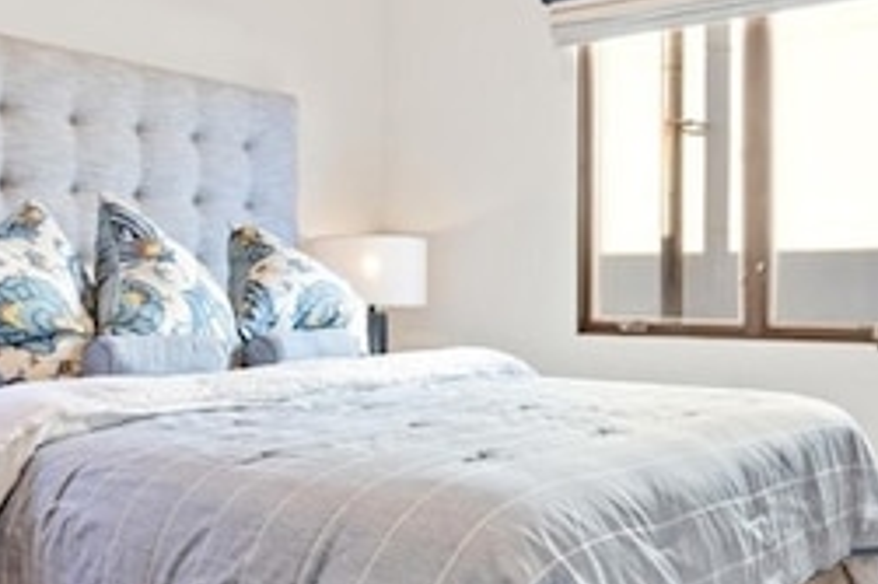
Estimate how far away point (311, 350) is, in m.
3.05
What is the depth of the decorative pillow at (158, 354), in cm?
257.8
